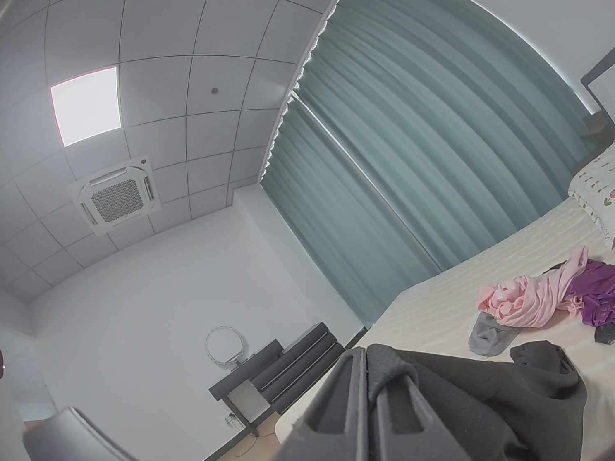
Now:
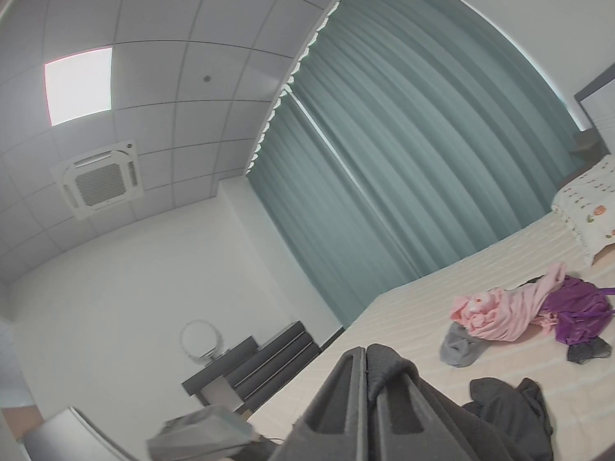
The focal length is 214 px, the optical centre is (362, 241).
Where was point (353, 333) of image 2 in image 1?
[378, 332]
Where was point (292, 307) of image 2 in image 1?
[314, 309]
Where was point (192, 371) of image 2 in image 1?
[218, 377]
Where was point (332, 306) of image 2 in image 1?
[353, 307]
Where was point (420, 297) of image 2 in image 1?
[443, 291]
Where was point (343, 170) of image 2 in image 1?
[357, 170]
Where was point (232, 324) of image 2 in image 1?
[255, 329]
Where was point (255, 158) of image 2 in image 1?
[267, 165]
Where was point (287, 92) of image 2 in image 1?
[294, 98]
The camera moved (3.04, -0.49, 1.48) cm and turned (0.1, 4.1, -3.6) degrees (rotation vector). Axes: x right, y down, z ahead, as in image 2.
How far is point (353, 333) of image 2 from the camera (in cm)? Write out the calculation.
Same point in image 1: (378, 332)
Lens distortion: small
Without the rotation = (378, 332) rotated by (-0.1, -4.1, 3.6) degrees = (357, 333)
Shift in x = 357 - 353 = 4 px, too small to triangulate
Depth ≈ 137.9 cm
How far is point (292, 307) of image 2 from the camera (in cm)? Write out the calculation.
Same point in image 1: (314, 309)
Lens distortion: small
Without the rotation = (314, 309) rotated by (-0.1, -4.1, 3.6) degrees = (293, 307)
Shift in x = 293 - 292 = 1 px, too small to triangulate
Depth ≈ 274.3 cm
